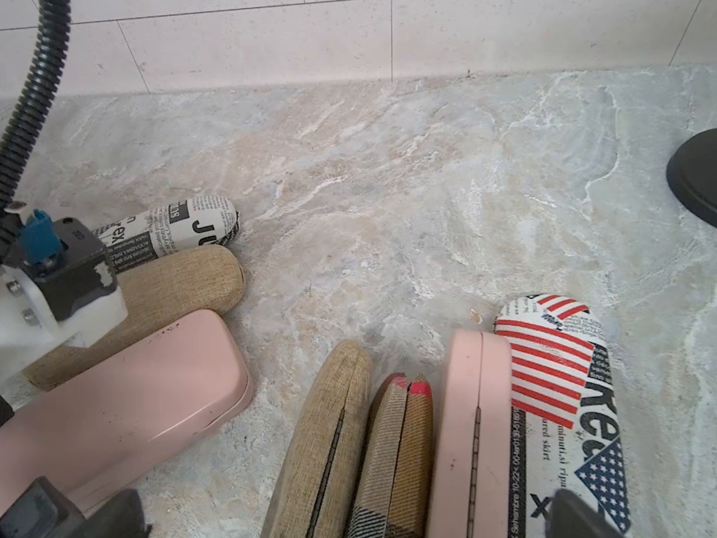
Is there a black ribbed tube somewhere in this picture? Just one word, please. Yes
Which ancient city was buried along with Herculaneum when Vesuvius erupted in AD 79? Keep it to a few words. Pompeii
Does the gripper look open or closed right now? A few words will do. It looks open
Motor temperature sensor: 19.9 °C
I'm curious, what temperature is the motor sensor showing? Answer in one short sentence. The motor temperature sensor reads 19.9 °C.
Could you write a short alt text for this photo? Assorted cases on a marbled surface
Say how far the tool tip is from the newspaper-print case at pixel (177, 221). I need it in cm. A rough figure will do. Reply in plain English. 29 centimetres from the fingertips.
